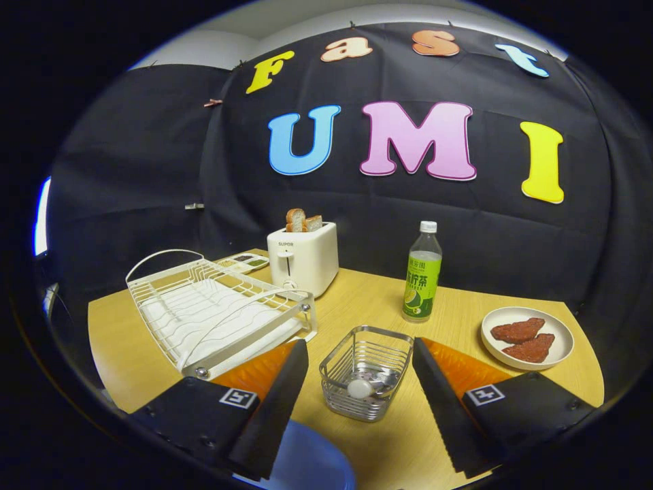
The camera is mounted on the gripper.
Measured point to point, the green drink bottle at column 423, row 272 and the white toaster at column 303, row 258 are 23.2 cm apart.
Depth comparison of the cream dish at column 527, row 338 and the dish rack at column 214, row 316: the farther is the dish rack.
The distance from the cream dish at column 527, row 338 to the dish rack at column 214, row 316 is 58.2 cm.
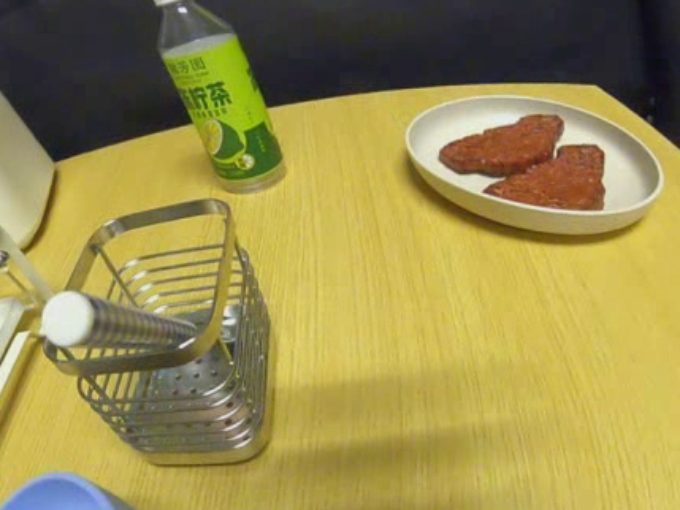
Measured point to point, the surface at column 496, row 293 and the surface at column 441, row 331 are 4.6 cm apart.
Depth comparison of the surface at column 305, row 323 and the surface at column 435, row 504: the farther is the surface at column 305, row 323.
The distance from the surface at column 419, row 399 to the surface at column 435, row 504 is 5.9 cm.
